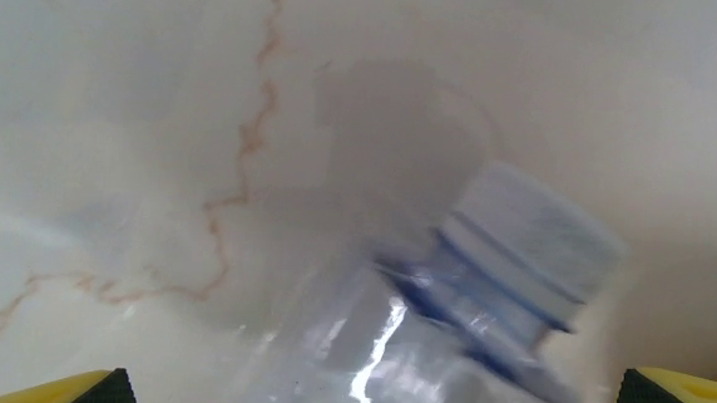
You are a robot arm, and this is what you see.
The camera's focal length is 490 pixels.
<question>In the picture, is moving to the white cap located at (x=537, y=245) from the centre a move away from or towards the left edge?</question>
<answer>away from</answer>
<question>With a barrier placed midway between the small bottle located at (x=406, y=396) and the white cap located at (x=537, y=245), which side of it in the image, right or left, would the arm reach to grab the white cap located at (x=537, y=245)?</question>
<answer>right</answer>
